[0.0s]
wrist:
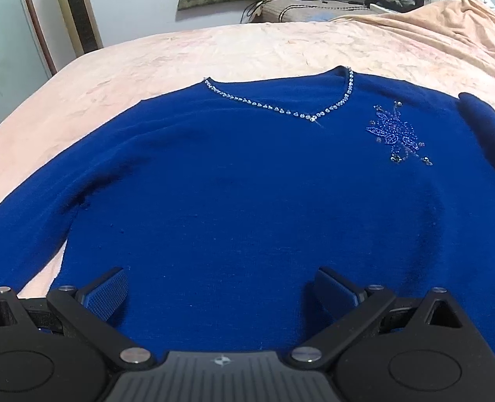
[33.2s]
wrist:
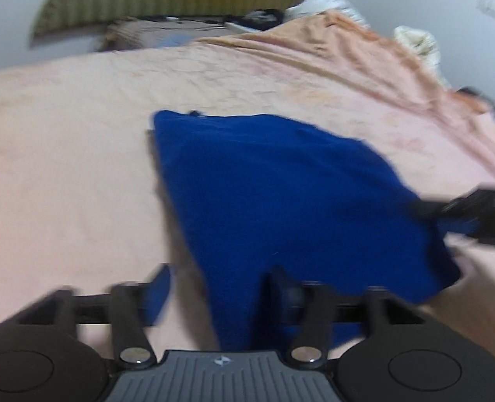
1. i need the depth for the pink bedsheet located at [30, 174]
230 mm
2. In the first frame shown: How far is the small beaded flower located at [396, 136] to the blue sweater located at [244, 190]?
171 mm
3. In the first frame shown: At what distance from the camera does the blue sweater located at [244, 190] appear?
221 mm
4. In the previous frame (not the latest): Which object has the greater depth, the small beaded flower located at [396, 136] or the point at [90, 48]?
the point at [90, 48]
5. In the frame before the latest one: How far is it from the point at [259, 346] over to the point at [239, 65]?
396 mm
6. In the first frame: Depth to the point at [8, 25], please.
757 mm
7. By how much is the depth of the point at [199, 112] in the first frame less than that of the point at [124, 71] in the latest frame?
159 mm
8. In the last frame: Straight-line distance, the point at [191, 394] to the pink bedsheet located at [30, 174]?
279 mm
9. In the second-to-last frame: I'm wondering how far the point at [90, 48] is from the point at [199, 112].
1077 mm
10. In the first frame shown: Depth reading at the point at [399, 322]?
90 mm
